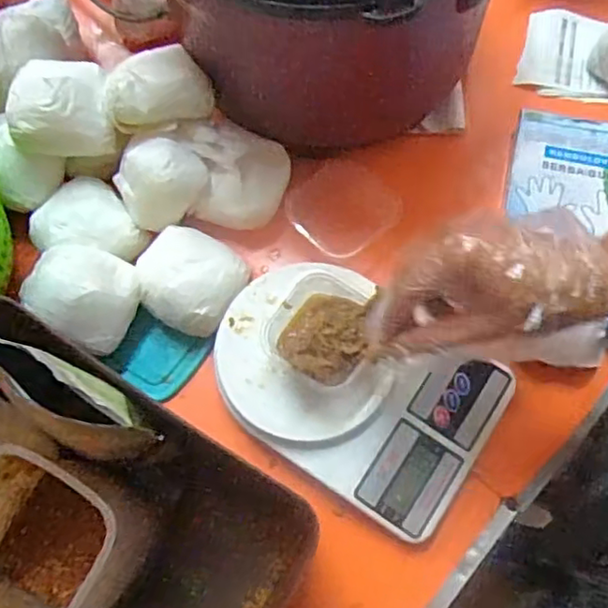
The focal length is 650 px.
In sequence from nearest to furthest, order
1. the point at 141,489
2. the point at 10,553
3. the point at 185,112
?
the point at 10,553
the point at 141,489
the point at 185,112

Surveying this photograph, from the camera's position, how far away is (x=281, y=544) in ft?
1.612

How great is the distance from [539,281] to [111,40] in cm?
52.5

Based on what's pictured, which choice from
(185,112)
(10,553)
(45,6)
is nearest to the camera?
(10,553)

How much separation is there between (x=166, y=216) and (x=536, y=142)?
0.325 m

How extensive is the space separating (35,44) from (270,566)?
473 mm

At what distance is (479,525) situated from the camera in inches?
19.33

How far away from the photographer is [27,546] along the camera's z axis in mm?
442

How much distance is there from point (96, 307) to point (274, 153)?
0.192 meters

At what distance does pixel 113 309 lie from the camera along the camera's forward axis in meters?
0.502

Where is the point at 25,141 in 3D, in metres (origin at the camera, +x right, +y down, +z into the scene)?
(-0.222, -0.130, 0.522)

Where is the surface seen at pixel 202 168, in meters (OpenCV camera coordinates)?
(-0.082, -0.110, 0.529)

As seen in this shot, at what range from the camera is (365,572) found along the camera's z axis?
485 millimetres

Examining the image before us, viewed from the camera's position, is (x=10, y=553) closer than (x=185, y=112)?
Yes

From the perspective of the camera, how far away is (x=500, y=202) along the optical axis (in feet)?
1.903

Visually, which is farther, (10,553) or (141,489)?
(141,489)

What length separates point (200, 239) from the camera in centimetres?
53.3

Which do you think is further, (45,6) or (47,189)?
(45,6)

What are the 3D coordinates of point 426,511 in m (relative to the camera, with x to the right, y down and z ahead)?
(0.090, 0.152, 0.480)

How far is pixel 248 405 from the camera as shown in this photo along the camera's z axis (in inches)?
19.26

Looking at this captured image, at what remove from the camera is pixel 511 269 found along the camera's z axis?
35.8 centimetres

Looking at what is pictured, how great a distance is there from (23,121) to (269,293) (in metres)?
0.232

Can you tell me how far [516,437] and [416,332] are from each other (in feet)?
0.544
